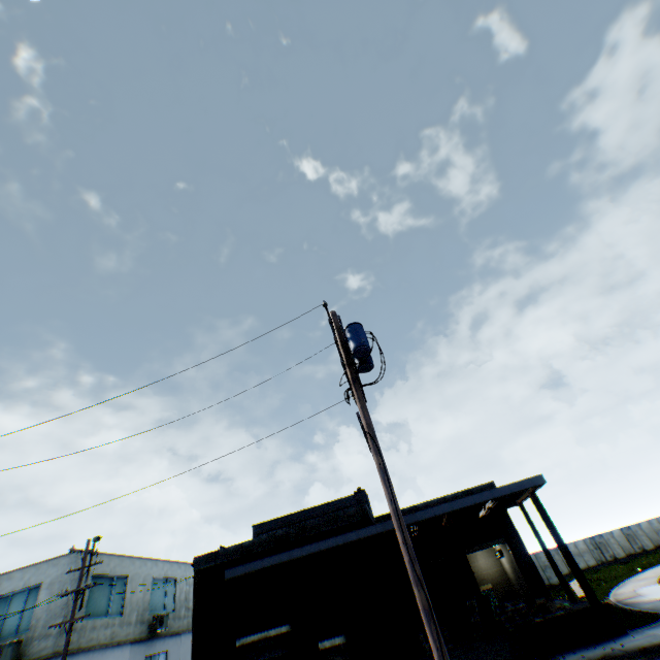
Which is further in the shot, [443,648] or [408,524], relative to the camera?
[408,524]

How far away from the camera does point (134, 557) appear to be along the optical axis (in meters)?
26.1

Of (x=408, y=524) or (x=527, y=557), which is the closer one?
(x=408, y=524)

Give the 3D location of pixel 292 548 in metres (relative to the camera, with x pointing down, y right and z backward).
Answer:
(11.51, -1.99, -17.42)

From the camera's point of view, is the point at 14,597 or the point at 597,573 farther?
the point at 597,573

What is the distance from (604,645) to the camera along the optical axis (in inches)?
498

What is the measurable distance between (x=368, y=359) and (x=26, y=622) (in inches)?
1114

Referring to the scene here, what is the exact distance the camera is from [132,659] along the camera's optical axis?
2338 cm

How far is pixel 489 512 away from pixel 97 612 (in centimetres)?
2640

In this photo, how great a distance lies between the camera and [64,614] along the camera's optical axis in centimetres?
1981

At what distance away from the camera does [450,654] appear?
46.0 ft

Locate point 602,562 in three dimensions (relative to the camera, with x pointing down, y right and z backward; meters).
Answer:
(29.27, 34.33, -41.53)

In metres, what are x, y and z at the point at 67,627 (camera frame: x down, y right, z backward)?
(17.79, -15.69, -19.73)

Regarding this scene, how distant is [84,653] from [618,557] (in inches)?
2215

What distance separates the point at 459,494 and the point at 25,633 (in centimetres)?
2736

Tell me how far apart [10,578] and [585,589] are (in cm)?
3342

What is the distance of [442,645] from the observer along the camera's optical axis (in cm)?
523

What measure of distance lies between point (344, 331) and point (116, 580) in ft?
93.8

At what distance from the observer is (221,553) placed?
58.9 feet

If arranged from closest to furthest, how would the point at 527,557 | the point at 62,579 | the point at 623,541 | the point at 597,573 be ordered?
the point at 527,557, the point at 62,579, the point at 597,573, the point at 623,541

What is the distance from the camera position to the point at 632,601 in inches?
729

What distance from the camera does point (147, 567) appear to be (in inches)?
1066

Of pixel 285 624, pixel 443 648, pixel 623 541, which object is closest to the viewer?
pixel 443 648
